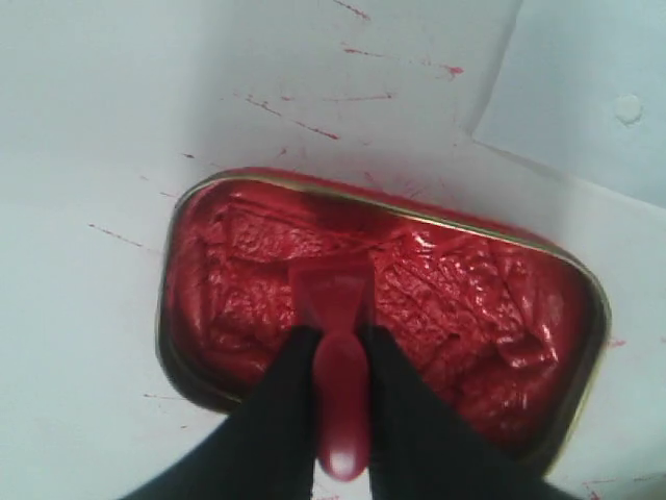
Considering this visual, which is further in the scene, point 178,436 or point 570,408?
point 178,436

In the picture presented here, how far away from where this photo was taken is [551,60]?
17.7 centimetres

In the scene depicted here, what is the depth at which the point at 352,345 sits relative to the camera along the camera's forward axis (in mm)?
98

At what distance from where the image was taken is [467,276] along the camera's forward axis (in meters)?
0.167

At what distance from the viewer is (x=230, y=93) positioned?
18.3cm

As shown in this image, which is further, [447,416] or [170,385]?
[170,385]

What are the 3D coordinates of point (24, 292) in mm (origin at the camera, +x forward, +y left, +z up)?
(194, 115, -25)

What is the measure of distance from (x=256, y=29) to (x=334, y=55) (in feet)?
0.095

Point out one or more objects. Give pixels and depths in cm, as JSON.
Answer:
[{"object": "white paper", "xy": [583, 94], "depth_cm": 17.8}, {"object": "red ink tin", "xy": [468, 302], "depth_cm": 16.8}, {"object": "red stamp", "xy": [335, 313], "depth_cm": 11.3}]

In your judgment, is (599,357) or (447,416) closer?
(447,416)

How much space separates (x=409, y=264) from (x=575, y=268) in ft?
0.176

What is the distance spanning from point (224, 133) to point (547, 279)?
12.1 cm

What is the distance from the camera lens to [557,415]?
17.2 cm

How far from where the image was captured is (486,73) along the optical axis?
0.178 m

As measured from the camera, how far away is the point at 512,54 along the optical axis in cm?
17.7

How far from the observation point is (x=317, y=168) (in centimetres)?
18.4

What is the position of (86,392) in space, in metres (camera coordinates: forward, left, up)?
(0.196, 0.093, -0.063)

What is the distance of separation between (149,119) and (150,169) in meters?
0.018
